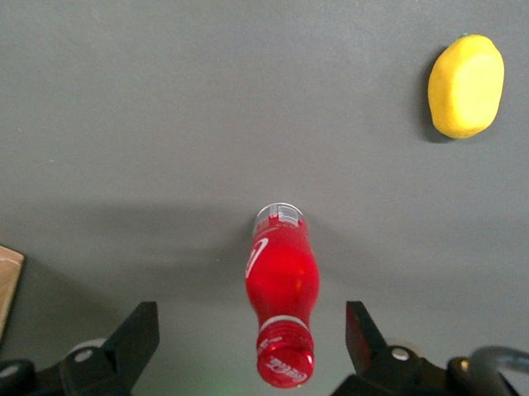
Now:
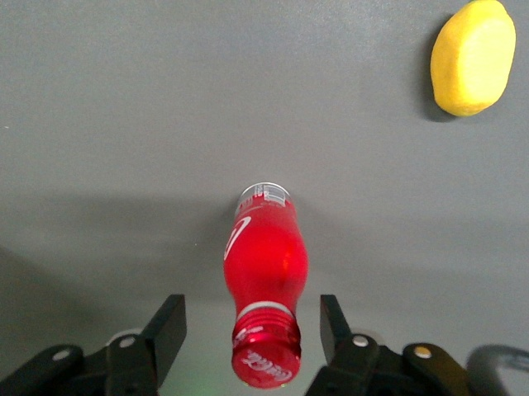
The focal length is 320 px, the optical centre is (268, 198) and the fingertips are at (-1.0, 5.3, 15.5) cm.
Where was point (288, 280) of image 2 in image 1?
[301, 296]
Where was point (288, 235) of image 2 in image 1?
[301, 254]
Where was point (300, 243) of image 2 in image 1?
[312, 262]
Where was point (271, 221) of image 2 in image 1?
[286, 242]
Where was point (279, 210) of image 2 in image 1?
[293, 231]
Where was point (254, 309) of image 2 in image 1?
[274, 322]
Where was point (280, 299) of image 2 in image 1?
[295, 313]
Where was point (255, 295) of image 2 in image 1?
[275, 310]
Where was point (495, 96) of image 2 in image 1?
[488, 121]
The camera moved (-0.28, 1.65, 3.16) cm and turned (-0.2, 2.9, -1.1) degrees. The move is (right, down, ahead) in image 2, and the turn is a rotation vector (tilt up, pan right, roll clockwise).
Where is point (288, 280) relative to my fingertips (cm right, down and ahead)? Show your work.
Match in image 1: (301, 296)
Lens distortion: small
Corrected for the turn = (301, 296) rotated by (0.2, -2.9, 1.1) degrees = (283, 295)
Disparity in y = 295 - 280 = 15 px
Pixels from centre = 295 - 198 = 97 px
Depth = (focal length · move down - pixels from centre · move ahead) / disparity = (320 · 1.65 - 97 · 3.16) / 15 = (528 - 306.52) / 15 = 221.48 / 15 = 14.8 cm
Right of the camera = (x - centre x) · depth / focal length = (288 - 268) · 14.8 / 320 = 0.9 cm
Down from the camera = (y - centre y) · depth / focal length = (280 - 198) · 14.8 / 320 = 3.8 cm
From the fingertips = (right, down, depth) - fingertips = (0.9, 3.8, 14.8) - (-1.0, 5.3, 15.5) = (1.9, -1.5, -0.7) cm
Is that point where the fingertips would close? maybe
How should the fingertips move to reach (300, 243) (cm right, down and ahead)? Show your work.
Match in image 1: (312, 262)
Lens distortion: small
Corrected for the turn = (312, 262) rotated by (0.2, -2.9, 1.1) degrees = (294, 261)
Disparity in y = 261 - 243 = 18 px
Pixels from centre = 261 - 198 = 63 px
Depth = (focal length · move down - pixels from centre · move ahead) / disparity = (320 · 1.65 - 63 · 3.16) / 18 = (528 - 199.08) / 18 = 328.92 / 18 = 18.3 cm
Right of the camera = (x - centre x) · depth / focal length = (300 - 268) · 18.3 / 320 = 1.8 cm
Down from the camera = (y - centre y) · depth / focal length = (243 - 198) · 18.3 / 320 = 2.6 cm
From the fingertips = (right, down, depth) - fingertips = (1.8, 2.6, 18.3) - (-1.0, 5.3, 15.5) = (2.8, -2.7, 2.8) cm
Is that point where the fingertips would close? no
